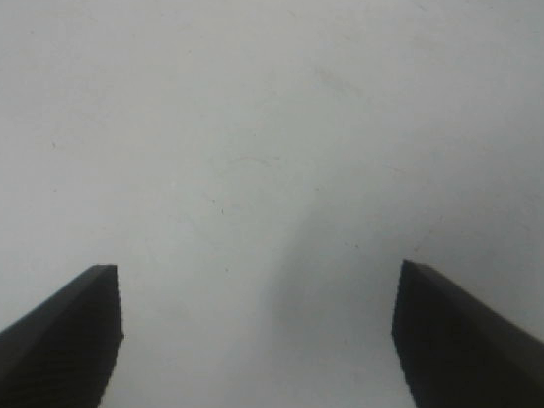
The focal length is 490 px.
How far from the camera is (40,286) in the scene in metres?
0.266

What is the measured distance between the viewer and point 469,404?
89 mm

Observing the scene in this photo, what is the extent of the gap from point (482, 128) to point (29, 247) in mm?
250

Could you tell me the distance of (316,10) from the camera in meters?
0.269

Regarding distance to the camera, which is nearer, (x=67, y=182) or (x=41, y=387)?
(x=41, y=387)

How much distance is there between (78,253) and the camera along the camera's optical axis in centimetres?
26.6

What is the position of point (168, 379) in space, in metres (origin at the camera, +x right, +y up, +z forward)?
(-0.054, -0.091, 0.261)

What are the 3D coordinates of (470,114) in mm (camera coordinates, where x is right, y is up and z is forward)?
(105, 48, 263)

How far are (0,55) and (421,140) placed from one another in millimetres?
239

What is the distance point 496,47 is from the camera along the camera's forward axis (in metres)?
0.265

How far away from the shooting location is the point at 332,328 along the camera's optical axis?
260 mm

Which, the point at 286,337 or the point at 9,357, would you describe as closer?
the point at 9,357

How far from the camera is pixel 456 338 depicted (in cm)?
9.3

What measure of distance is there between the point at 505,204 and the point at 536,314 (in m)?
0.057

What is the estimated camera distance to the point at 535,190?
10.25 inches

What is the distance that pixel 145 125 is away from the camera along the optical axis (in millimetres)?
268

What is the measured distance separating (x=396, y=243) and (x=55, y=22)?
0.738 ft

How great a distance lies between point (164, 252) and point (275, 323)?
0.070 metres

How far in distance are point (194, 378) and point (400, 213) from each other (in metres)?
0.137

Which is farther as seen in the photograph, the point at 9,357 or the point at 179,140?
the point at 179,140

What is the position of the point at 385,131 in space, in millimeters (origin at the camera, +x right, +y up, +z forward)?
(61, 39, 264)
